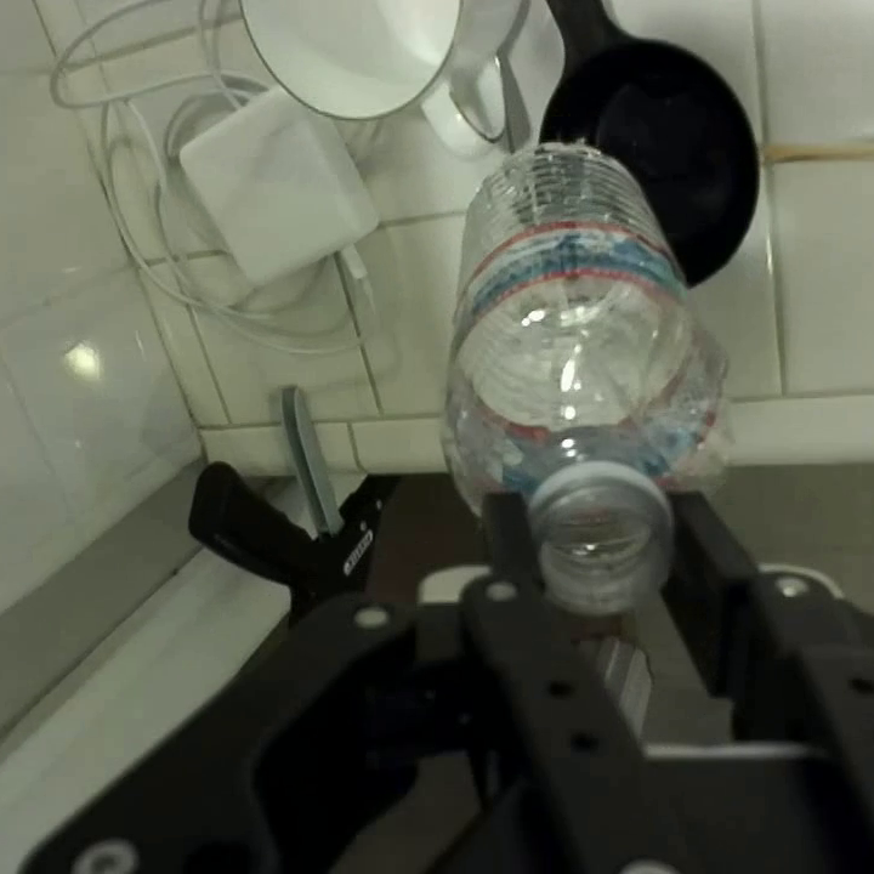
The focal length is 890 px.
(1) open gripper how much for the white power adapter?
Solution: ~78 millimeters
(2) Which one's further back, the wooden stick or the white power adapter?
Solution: the white power adapter
